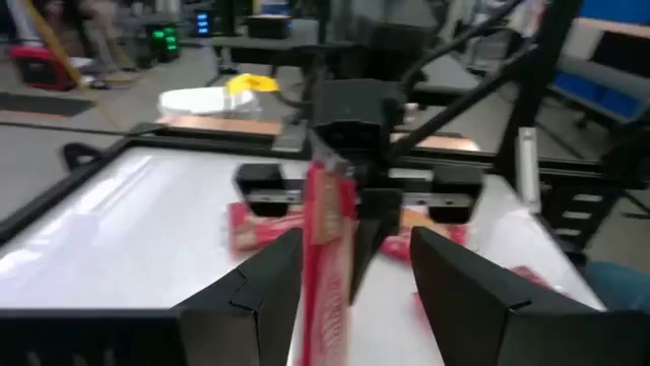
**Give me the depth of the surface at <27, 106>. Give it in centimetres. Digits only.**
295.9

**Depth reading at the surface at <507, 161>? Give it in centimetres. Digits only.**
61.5

**distance from the surface at <20, 133> to the surface at <507, 161>? Give it in centimetres. Digits only.**
335.2

**distance camera the surface at <568, 143>
Give it in centimetres. Digits only.**
277.7

**Along the viewing direction, how far away is the surface at <538, 36>? Give it in centimetres. Digits only.**
50.9

**What distance is the surface at <525, 150> from the camera at? Give it in centimetres. Digits only.**
57.4

**Can you tell if the surface at <20, 133> is closer to the camera than the surface at <371, 227>?**
No

